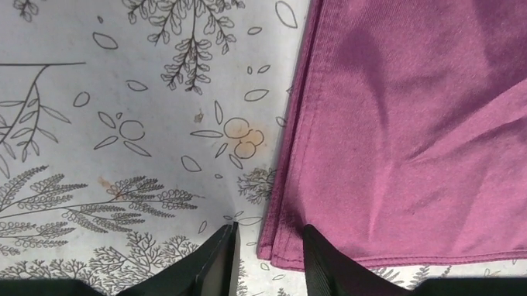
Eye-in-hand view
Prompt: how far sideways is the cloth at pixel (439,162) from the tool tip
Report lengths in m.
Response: right: 0.081 m

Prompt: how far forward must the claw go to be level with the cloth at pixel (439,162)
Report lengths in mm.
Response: 28 mm

